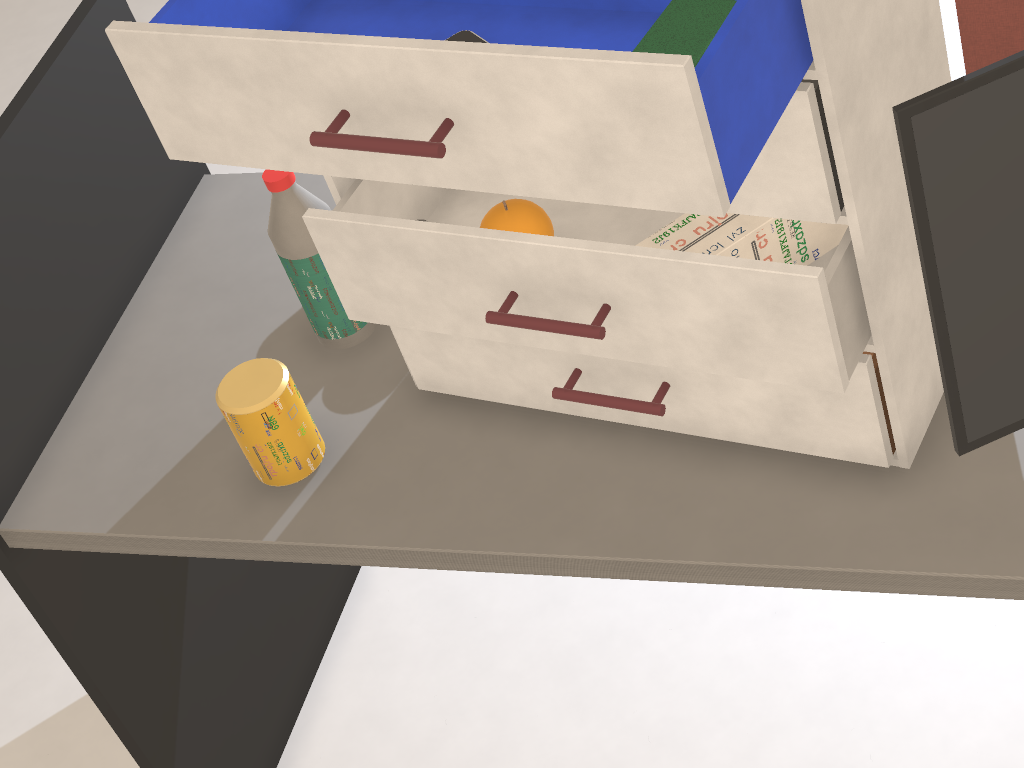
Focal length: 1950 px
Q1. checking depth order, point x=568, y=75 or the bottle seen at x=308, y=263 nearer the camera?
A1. Pretty sure it's point x=568, y=75.

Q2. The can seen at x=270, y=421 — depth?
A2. The depth is 1.83m.

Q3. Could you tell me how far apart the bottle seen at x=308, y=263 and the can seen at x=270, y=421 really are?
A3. Roughly 0.19m.

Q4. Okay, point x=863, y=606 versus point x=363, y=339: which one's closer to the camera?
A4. Point x=363, y=339, I think.

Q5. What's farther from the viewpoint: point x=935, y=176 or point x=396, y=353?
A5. The farther one is point x=396, y=353.

